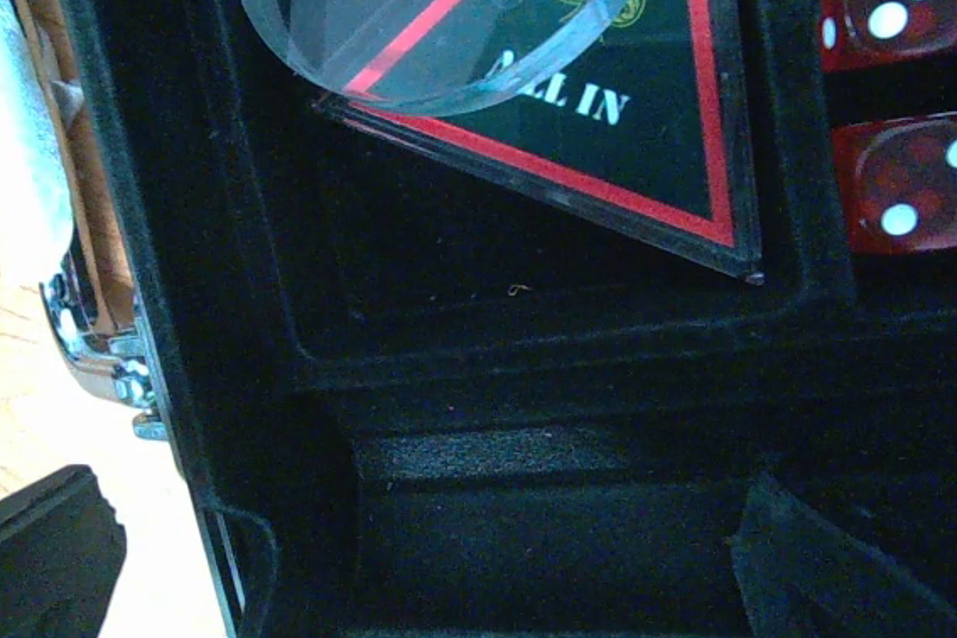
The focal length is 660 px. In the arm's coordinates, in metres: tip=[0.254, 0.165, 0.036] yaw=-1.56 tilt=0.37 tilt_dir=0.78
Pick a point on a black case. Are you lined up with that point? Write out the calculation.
Black case: pixel (448, 471)
Spot straight below the gripper: (455, 442)
Gap right in the picture ≈ -0.001 m
Gap up in the picture ≈ -0.006 m
Picture right, in the arm's axes = (cos(yaw), sin(yaw)) = (cos(-1.56), sin(-1.56)) = (0.011, -1.000)
Picture up, in the arm's axes = (-sin(yaw), cos(yaw)) = (1.000, 0.011)
Move = gap right · picture right + gap up · picture up = -0.001 · (0.011, -1.000) + (-0.006) · (1.000, 0.011) = (-0.006, 0.001) m
Goal = tip + move = (0.254, 0.165) + (-0.006, 0.001) = (0.248, 0.166) m
Distance to move = √((-0.006)² + 0.001²) = 0.006 m
Lined up (within 0.02 m)? 0.006 < 0.02, so yes
